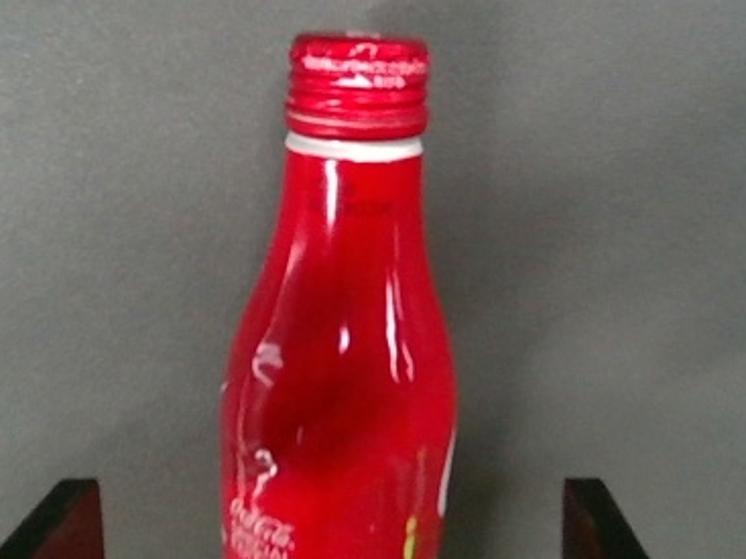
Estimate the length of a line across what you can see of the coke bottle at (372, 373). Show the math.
Actual size ≈ 4.5 cm
Endpoints: (228, 372), (454, 374)
Size in pixels = √((454 − 228)² + (374 − 372)²) = 226 px
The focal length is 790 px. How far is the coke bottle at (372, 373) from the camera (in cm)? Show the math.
Depth = focal length × actual size ÷ size in pixels = 790 × 4.5 ÷ 226 = 15.7 cm
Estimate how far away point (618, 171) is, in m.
0.181
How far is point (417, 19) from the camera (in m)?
0.172
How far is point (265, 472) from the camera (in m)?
0.148
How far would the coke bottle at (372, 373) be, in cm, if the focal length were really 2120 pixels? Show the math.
Depth = focal length × actual size ÷ size in pixels = 2120 × 4.5 ÷ 226 = 42.2 cm
